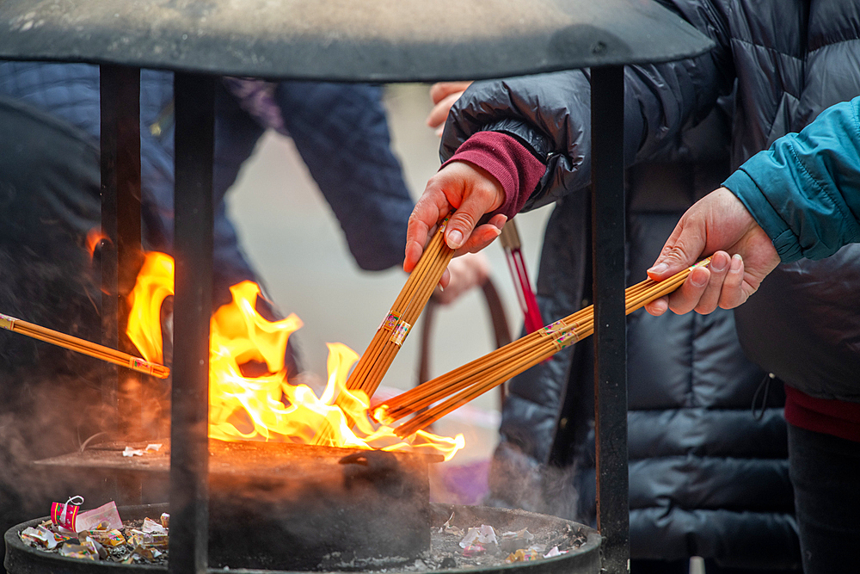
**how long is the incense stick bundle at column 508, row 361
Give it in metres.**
Around 0.300 m long.

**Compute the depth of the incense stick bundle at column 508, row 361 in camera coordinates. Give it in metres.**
Approximately 0.974 m.

